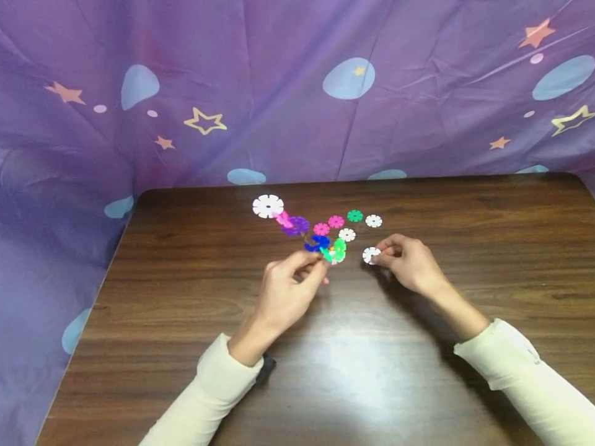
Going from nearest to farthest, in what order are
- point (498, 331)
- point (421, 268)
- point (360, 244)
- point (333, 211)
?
point (498, 331) < point (421, 268) < point (360, 244) < point (333, 211)

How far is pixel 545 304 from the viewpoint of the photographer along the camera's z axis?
0.493m

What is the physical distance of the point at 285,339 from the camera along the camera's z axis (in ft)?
1.665

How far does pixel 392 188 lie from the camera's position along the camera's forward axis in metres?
0.681

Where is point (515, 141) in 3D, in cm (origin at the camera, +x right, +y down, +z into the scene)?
(39.8, -16.5, 53.7)

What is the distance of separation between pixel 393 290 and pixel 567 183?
0.493m

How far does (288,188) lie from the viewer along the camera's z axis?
721 mm

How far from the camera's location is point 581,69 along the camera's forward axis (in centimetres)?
39.9

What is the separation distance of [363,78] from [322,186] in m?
0.316

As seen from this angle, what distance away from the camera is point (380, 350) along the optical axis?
479 mm

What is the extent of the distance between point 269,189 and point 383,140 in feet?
0.975

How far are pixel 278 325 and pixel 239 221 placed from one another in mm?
335

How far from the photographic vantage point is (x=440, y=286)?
16.07 inches

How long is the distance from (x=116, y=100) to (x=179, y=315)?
0.383 metres

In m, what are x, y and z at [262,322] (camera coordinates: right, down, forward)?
(-0.042, 0.136, 0.376)

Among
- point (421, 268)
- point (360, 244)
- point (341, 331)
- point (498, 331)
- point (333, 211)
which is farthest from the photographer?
point (333, 211)

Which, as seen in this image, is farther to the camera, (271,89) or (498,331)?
(271,89)

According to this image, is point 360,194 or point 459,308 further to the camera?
point 360,194

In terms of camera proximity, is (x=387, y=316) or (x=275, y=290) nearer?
(x=275, y=290)

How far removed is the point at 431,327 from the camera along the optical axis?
0.496m

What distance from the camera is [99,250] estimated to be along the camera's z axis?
61.3 centimetres

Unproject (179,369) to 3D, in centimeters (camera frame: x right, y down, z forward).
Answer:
(-18.7, 25.8, 49.0)

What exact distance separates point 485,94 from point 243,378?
0.544 m
